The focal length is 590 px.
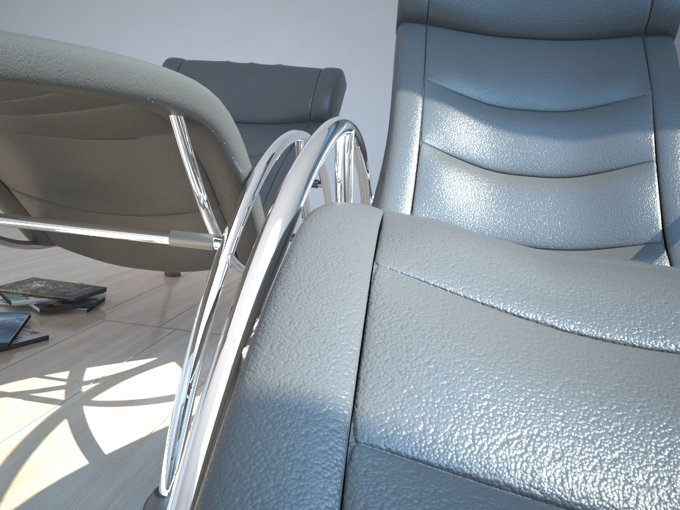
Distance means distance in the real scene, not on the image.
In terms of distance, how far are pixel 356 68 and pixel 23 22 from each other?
2.47 meters

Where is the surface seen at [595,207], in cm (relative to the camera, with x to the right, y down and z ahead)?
(55, -10, 128)

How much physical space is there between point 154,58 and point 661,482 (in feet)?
14.4

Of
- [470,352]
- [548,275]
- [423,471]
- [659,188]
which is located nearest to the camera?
[423,471]

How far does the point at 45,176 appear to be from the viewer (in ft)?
4.21

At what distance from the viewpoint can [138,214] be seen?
139 centimetres

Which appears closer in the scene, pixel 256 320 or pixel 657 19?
pixel 256 320

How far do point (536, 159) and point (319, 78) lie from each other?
1143 millimetres

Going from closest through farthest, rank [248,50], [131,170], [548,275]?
[548,275] < [131,170] < [248,50]

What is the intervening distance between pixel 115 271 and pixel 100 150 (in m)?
1.68

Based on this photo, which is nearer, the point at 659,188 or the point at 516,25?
the point at 659,188

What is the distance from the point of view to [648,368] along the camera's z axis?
41cm

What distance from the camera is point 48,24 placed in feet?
14.0

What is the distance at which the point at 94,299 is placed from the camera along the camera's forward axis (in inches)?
85.5

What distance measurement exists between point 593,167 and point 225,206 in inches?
33.1

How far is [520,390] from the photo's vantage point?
367 millimetres

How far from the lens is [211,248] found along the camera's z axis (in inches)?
44.2

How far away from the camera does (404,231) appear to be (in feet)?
1.81

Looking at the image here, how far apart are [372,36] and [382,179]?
2918 mm

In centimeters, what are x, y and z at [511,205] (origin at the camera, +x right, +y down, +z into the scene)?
(38, -11, 131)

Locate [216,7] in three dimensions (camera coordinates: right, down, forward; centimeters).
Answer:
(-85, -171, 406)

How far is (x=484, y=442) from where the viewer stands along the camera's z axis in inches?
13.2

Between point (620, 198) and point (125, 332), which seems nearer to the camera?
point (620, 198)
